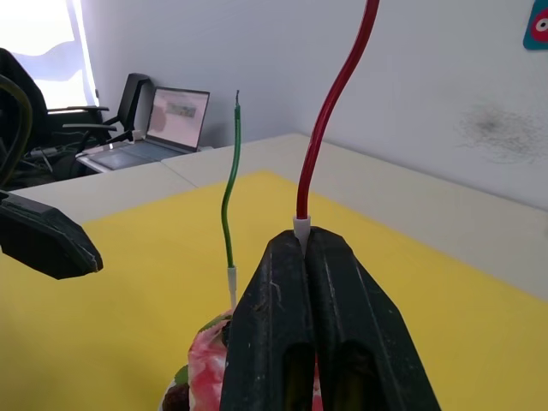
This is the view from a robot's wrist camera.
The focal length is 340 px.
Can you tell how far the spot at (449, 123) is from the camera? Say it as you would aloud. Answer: Sixty centimetres
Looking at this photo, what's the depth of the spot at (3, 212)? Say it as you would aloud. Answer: Fourteen centimetres
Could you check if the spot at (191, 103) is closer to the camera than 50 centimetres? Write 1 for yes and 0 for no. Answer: 0
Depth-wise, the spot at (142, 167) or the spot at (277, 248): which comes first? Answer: The spot at (277, 248)
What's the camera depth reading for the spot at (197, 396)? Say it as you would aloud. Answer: Sixteen centimetres
